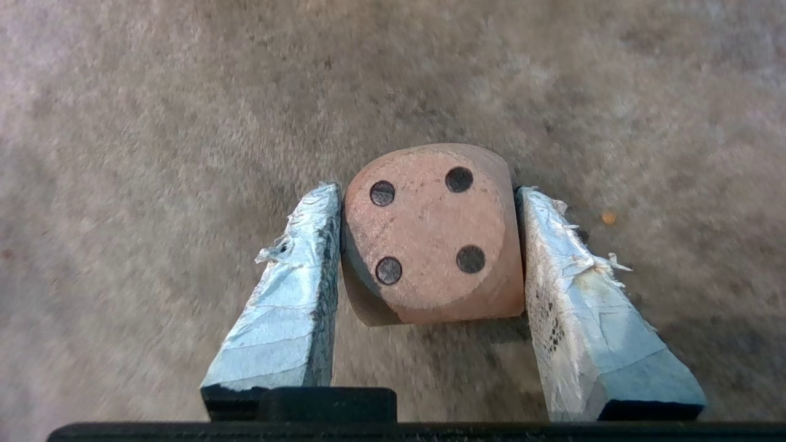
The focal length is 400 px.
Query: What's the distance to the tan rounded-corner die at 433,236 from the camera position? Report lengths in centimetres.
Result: 11.5
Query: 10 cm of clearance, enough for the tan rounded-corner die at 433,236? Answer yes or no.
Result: Yes.
